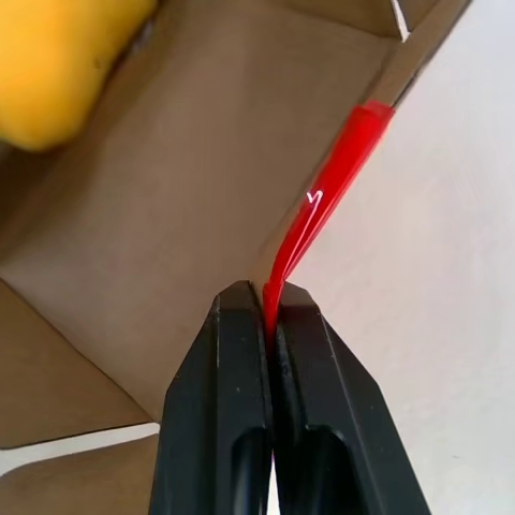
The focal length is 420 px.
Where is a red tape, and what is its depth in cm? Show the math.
Position in the image: (325, 215)
Edge pixels: (264, 314), (378, 102)
Span in the image = sqrt((378 - 264)**2 + (314 - 102)**2) = 241 px
True span ~ 4.0 cm
Distance = focal length * true span / span in the image = 420 * 4.0 / 241 = 7.0 cm
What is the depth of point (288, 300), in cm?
7.6
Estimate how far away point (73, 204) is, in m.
0.164
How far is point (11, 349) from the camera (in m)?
0.128
